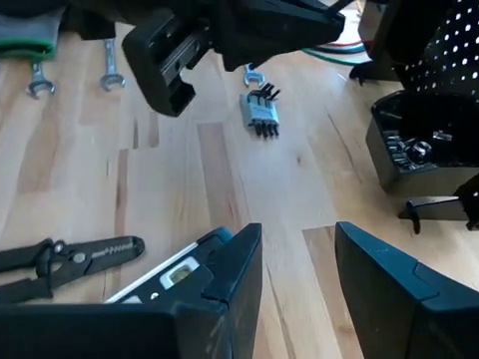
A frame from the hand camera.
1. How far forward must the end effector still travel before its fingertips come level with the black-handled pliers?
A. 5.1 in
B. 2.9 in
A
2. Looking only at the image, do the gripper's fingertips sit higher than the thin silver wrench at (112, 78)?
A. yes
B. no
B
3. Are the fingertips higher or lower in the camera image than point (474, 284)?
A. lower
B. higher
B
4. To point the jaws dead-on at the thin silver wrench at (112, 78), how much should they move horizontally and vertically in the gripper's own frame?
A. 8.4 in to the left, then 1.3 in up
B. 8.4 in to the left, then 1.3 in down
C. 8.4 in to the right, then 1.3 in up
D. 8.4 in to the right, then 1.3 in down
A
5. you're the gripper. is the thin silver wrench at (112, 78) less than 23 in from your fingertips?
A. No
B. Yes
B
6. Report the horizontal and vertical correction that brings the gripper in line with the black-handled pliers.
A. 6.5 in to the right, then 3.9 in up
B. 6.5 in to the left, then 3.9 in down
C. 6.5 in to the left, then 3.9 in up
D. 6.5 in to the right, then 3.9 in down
B
